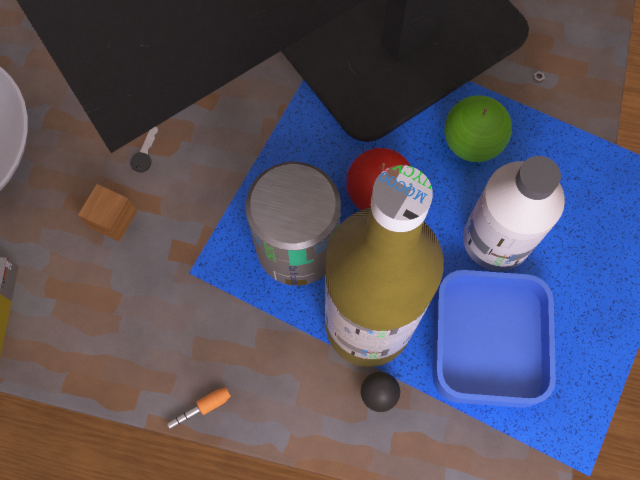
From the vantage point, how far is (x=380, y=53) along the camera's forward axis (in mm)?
738

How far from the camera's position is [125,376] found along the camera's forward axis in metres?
0.65

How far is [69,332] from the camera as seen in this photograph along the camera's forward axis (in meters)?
0.66

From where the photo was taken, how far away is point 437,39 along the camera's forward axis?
74.3 cm

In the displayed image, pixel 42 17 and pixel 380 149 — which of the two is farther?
pixel 380 149

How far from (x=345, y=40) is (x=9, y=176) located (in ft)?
1.12

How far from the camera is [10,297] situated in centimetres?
66.5

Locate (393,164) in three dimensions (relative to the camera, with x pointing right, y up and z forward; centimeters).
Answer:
(6.4, 6.5, 65.0)

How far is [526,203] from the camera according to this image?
564 mm

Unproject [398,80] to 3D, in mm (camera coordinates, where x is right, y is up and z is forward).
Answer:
(76, 155, 728)

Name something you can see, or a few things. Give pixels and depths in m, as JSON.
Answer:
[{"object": "plug", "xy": [202, 406], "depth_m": 0.626}, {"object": "ball", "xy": [380, 391], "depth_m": 0.610}]

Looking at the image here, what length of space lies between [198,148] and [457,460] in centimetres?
36.7

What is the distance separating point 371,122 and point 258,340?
231 millimetres

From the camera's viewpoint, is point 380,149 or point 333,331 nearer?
point 333,331

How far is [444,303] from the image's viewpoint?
0.66 m

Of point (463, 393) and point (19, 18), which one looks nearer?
point (463, 393)

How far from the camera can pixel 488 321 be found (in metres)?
0.66

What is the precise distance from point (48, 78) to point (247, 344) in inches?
13.21
